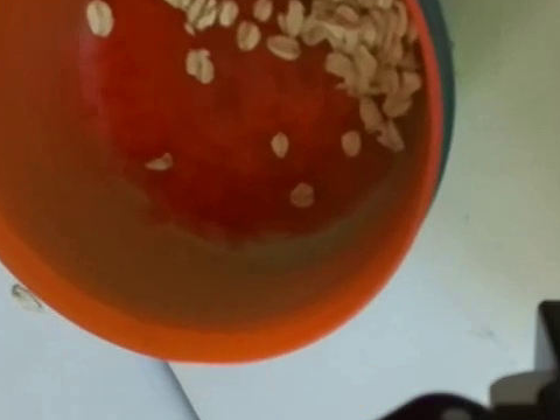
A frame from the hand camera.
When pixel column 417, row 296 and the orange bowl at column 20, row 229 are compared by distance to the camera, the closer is the orange bowl at column 20, row 229.
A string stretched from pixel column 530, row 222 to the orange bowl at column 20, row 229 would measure 131 mm.
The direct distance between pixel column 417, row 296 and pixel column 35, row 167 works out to 108 mm.
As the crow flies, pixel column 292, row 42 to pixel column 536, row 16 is 63 mm.
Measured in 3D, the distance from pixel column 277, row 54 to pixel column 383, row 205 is 46 mm.
